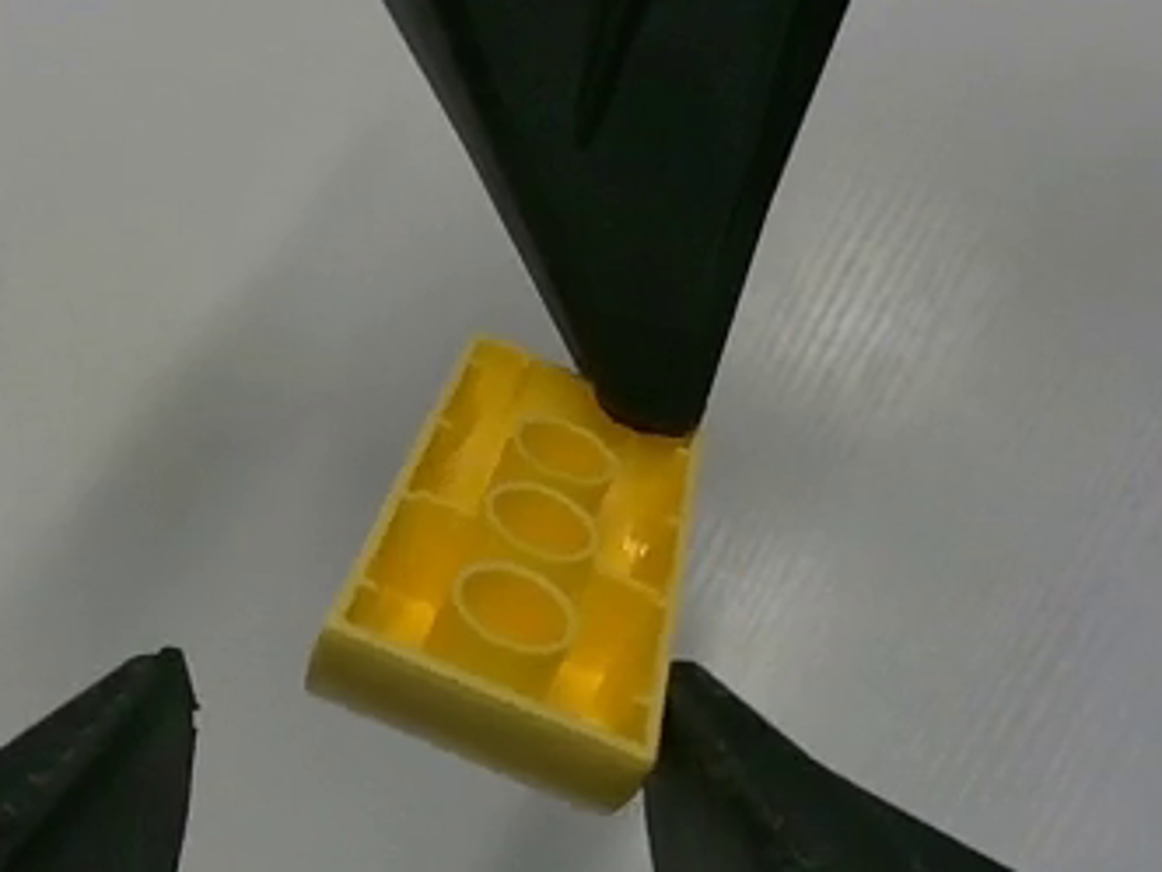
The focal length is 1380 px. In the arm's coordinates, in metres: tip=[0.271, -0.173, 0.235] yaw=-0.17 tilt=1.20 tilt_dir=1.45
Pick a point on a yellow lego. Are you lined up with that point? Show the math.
Yellow lego: at (502, 625)
Going straight down, the gripper lands at: (409, 694)
Error right in the image ≈ 0.011 m
Error up in the image ≈ 0.004 m
Image right, in the arm's axes = (cos(yaw), sin(yaw)) = (cos(-0.17), sin(-0.17)) = (0.986, -0.169)
Image up, in the arm's axes = (-sin(yaw), cos(yaw)) = (0.169, 0.986)
Move = error right * image right + error up * image up = 0.011 * (0.986, -0.169) + 0.004 * (0.169, 0.986) = (0.012, 0.002) m
Target = tip + move = (0.271, -0.173) + (0.012, 0.002) = (0.283, -0.171) m
Distance to move = sqrt(0.012^2 + 0.002^2) = 0.012 m
Lined up (within 0.02 m)? 0.012 < 0.02, so yes
